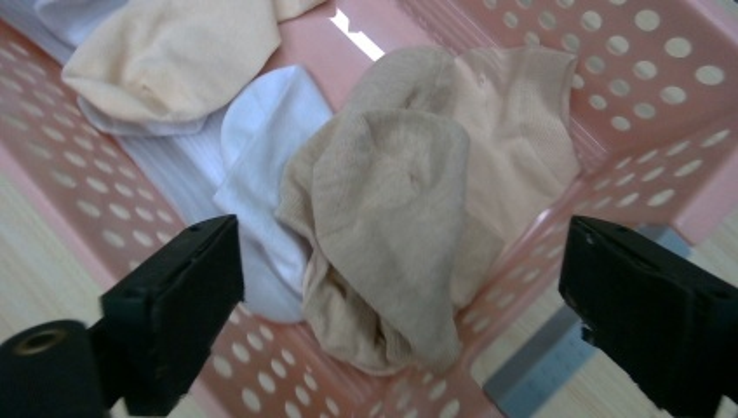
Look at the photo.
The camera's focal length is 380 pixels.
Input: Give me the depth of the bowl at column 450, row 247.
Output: no bowl visible
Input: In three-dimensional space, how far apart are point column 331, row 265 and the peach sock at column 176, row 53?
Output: 5.4 inches
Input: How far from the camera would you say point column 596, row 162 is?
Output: 7.8 inches
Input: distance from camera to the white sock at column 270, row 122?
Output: 7.1 inches
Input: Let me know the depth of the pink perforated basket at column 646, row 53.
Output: 5.9 inches
